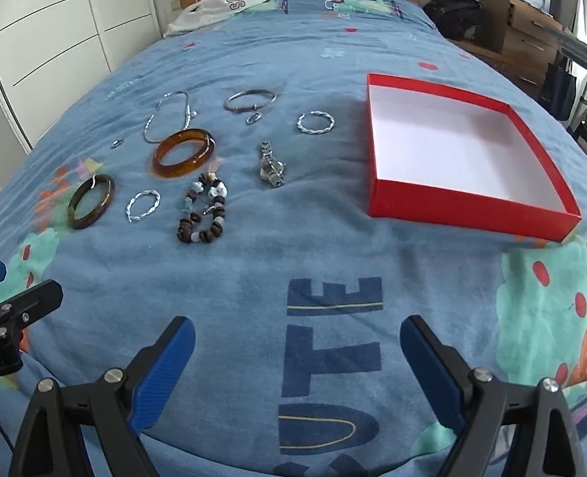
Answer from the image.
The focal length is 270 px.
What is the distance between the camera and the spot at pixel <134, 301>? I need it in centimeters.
17.5 centimeters

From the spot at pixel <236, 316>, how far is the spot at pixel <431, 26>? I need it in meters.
1.500 meters

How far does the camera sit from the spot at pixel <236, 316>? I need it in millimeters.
164 millimeters

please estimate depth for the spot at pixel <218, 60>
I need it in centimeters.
49.6 centimeters

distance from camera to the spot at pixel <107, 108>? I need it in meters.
0.427 meters

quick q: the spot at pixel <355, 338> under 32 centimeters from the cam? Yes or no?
Yes

